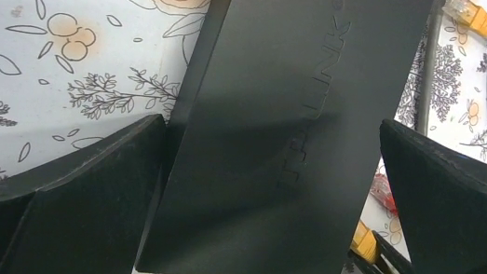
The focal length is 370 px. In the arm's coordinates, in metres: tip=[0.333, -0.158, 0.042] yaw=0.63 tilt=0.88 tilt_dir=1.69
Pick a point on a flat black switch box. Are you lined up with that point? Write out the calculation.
Flat black switch box: at (302, 71)
Spot straight below the gripper: (272, 127)
Offset right in the picture ≈ 0.013 m
Offset up in the picture ≈ 0.023 m
Picture right, in the arm's axes = (cos(yaw), sin(yaw)) = (cos(0.63), sin(0.63)) = (0.808, 0.589)
Picture up, in the arm's axes = (-sin(yaw), cos(yaw)) = (-0.589, 0.808)
Move = offset right × picture right + offset up × picture up = 0.013 × (0.808, 0.589) + 0.023 × (-0.589, 0.808) = (-0.003, 0.026) m
Goal = tip + move = (0.333, -0.158) + (-0.003, 0.026) = (0.330, -0.132) m
Distance to move = √((-0.003)² + 0.026²) = 0.026 m
Lined up (within 0.02 m)? 0.026 ≥ 0.02, so no
